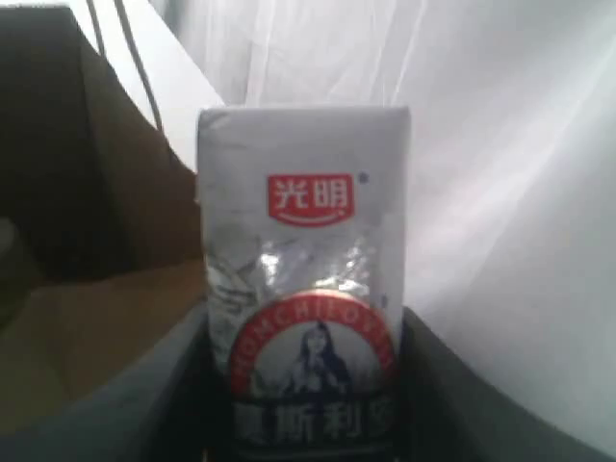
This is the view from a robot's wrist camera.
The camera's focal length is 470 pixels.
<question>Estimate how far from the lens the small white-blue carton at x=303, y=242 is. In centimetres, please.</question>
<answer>Looks like 8.6cm.</answer>
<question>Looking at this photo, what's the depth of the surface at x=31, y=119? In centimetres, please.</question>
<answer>The camera is 27.5cm from the surface at x=31, y=119.</answer>
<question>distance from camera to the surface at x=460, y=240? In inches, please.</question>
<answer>20.1in from the camera.</answer>
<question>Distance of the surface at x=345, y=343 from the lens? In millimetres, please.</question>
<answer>It's about 85mm away.</answer>
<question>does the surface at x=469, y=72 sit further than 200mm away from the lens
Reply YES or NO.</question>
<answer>YES</answer>
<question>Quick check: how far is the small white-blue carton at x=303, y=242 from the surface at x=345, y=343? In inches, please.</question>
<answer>That's roughly 0.8in.</answer>
